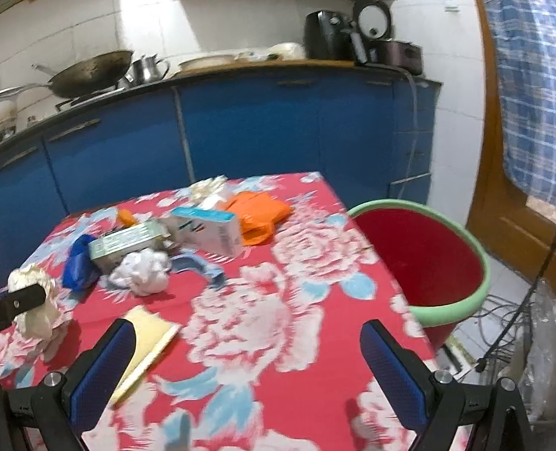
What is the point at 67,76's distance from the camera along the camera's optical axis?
0.514 m

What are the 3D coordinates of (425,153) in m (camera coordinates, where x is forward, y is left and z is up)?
(1.215, -0.780, 0.389)

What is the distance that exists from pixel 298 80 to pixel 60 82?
75.0cm

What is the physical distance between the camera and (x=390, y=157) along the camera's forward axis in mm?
1088

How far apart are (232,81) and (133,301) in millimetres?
642

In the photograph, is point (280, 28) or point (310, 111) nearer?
point (310, 111)

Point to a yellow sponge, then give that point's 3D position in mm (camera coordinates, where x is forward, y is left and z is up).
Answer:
(148, 342), at (175, 100, -91)

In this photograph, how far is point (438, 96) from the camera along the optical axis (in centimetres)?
108.7

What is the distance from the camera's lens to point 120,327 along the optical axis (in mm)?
86

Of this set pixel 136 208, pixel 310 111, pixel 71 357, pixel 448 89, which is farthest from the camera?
pixel 448 89

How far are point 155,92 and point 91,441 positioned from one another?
0.715m

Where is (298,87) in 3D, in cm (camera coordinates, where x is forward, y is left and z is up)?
(75.9, -7.4, 43.7)

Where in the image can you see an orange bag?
[258, 214]

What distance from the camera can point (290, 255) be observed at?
0.962 feet

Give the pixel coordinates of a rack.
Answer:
(544, 264)

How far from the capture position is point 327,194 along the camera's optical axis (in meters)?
0.430

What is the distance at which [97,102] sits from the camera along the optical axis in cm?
50.2

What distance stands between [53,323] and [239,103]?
697 millimetres

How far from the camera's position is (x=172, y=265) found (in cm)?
27.9

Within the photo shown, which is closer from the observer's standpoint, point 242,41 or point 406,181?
point 242,41
